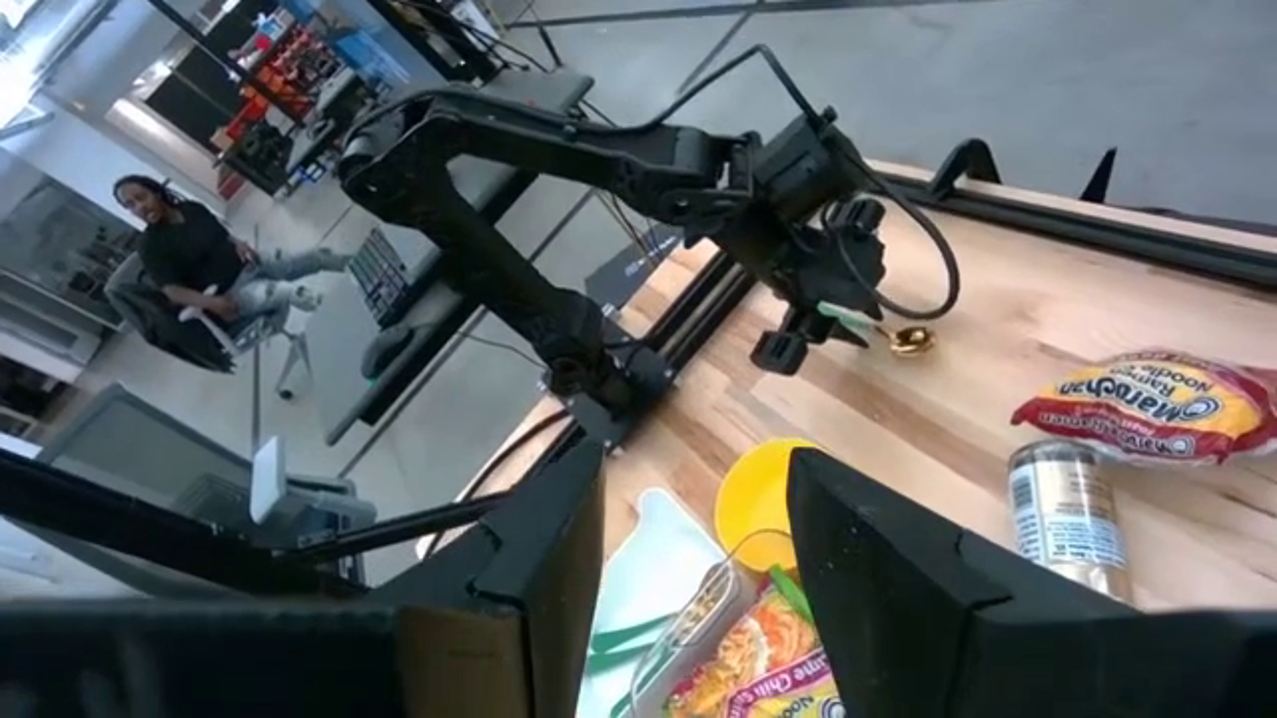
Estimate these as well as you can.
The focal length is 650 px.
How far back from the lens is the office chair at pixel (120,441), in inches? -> Approx. 61.1 inches.
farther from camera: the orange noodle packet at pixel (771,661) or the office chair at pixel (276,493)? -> The office chair.
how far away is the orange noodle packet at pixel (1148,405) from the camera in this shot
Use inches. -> Approx. 15.9 inches.
